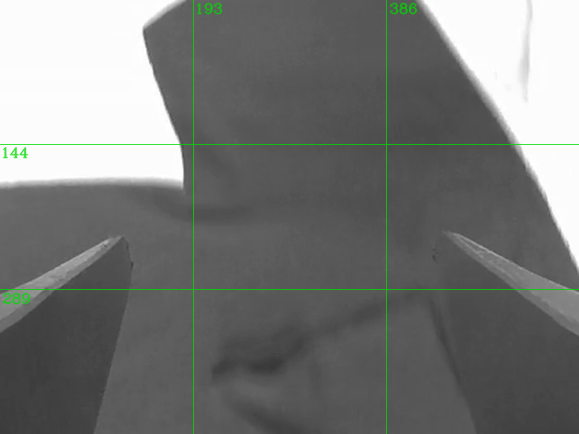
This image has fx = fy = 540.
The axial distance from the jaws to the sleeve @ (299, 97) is 0.17 m.
